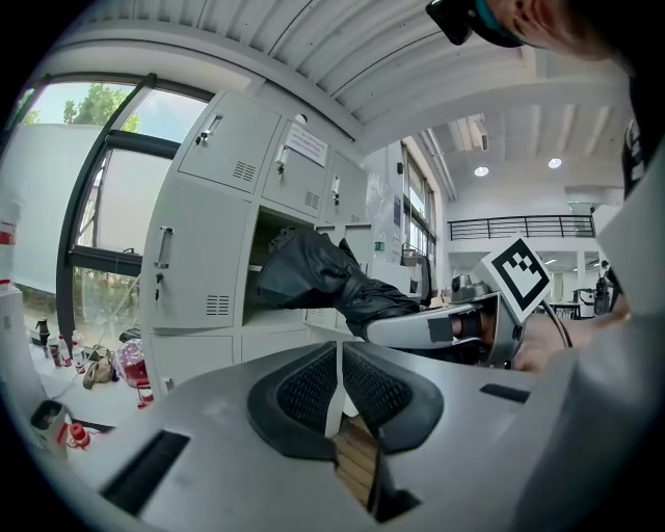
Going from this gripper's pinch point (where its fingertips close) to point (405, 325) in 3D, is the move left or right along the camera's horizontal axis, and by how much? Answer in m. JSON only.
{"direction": "right", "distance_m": 0.055}

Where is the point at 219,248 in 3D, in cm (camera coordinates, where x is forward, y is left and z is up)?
(40.4, 34.1, 5.0)

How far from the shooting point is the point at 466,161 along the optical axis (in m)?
3.644

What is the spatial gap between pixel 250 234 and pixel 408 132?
1.729m

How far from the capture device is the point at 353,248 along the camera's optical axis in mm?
582

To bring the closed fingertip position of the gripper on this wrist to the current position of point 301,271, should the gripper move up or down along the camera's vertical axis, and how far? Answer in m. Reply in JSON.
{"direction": "up", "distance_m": 0.047}

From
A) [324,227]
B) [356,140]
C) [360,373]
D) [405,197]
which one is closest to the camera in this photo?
[360,373]

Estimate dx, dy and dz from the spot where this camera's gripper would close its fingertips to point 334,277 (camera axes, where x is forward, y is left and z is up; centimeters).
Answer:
(6.3, 0.9, 4.0)

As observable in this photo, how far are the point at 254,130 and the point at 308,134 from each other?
265 millimetres

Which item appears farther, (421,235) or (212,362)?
(421,235)

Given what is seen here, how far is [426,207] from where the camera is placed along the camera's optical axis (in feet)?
14.745

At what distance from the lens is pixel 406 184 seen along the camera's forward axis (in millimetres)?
3168

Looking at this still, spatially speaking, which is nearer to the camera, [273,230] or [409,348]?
[409,348]

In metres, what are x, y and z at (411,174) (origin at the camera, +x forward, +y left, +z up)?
(3.770, -2.167, 2.571)

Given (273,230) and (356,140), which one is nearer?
(273,230)

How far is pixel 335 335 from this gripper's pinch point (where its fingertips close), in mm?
684

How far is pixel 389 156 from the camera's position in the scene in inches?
82.28

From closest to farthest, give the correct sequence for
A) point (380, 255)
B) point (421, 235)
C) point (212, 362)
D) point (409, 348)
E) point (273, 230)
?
point (409, 348)
point (212, 362)
point (273, 230)
point (380, 255)
point (421, 235)

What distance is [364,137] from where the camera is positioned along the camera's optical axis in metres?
1.457

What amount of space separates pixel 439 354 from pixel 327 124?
1914mm

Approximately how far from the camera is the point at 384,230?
1116mm

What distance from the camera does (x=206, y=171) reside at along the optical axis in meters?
0.361

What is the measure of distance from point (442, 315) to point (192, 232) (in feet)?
1.807

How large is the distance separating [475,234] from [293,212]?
696.2 centimetres

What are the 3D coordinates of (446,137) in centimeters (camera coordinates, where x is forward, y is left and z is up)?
(315.4, -319.1, 366.5)

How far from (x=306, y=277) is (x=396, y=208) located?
2356 millimetres

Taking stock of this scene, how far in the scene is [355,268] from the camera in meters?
0.194
